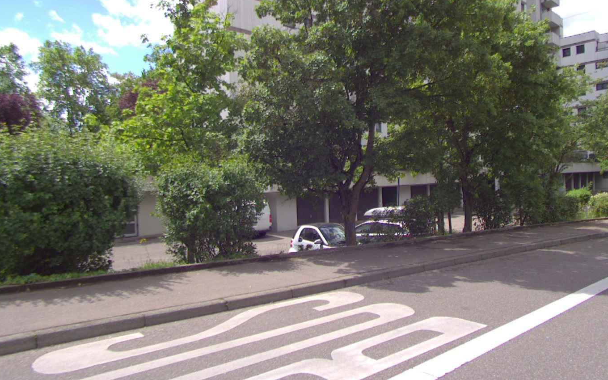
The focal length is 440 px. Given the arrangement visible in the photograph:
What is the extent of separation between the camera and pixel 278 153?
10.2 m

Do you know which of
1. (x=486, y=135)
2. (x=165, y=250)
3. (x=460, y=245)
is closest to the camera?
(x=165, y=250)

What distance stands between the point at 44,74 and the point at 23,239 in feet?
238

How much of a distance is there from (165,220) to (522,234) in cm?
972

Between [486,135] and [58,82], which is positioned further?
[58,82]

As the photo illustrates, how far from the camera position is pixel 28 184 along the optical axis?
6.16 metres

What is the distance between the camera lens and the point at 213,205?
793 cm

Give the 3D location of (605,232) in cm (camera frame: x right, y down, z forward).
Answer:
(912, 124, 1343)

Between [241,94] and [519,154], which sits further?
[519,154]

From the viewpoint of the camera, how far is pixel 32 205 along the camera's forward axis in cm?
639

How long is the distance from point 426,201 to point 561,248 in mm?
3291

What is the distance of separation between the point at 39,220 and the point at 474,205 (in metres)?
12.6

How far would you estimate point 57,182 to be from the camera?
6107mm

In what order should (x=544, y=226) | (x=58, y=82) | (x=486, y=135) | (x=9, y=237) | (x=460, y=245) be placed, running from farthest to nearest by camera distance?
(x=58, y=82) > (x=544, y=226) > (x=486, y=135) > (x=460, y=245) > (x=9, y=237)

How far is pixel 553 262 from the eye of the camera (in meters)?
8.67

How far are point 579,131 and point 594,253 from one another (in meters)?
7.00

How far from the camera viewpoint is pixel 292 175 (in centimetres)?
988

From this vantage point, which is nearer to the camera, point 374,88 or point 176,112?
point 374,88

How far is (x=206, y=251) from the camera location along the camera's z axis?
778 centimetres

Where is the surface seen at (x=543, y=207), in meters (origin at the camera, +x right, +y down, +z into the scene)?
(8.65, 0.61, 16.07)

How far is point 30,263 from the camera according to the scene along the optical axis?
6561mm

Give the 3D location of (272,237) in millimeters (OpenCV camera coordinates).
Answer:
(-1616, 2380, 23144)

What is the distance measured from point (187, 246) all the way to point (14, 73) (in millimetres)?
77002
